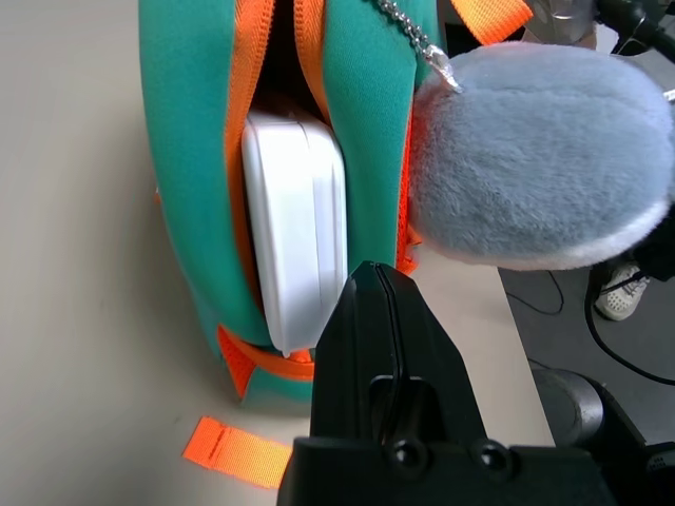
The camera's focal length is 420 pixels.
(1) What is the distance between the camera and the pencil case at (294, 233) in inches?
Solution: 4.9
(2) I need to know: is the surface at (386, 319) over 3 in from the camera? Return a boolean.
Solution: True
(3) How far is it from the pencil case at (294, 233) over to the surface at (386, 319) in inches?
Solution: 1.7
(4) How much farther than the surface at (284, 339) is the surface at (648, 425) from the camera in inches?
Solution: 38.1
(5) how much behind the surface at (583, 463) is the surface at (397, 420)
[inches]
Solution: 0.8
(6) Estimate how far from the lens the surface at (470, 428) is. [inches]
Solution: 2.9
